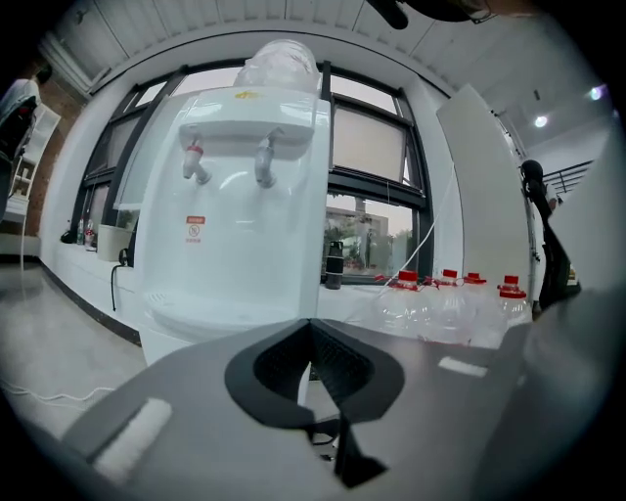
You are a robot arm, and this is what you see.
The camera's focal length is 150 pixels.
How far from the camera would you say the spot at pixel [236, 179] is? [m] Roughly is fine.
0.21 metres
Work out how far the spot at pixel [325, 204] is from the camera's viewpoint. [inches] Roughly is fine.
8 inches
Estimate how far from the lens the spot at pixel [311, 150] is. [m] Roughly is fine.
0.21 metres
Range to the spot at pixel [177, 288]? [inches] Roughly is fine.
7 inches
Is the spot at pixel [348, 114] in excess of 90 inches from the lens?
nope
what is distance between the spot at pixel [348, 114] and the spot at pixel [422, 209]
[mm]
1061 millimetres
